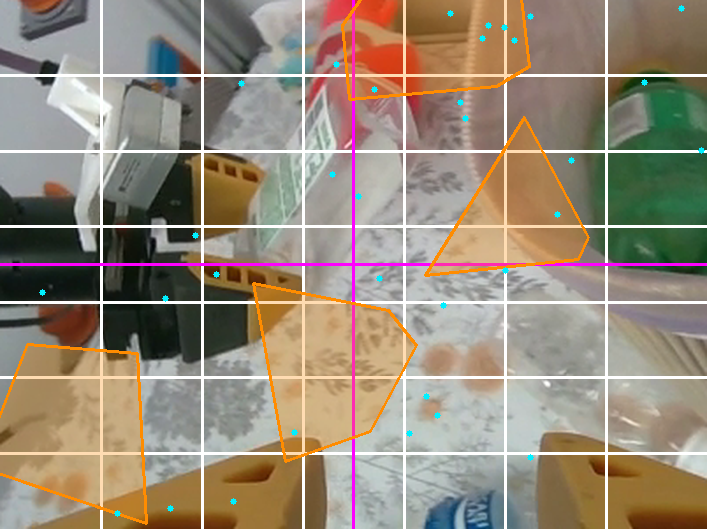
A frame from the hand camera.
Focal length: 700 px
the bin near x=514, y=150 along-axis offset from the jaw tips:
16 cm
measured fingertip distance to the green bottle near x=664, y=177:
20 cm
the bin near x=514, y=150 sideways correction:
right: 3 cm
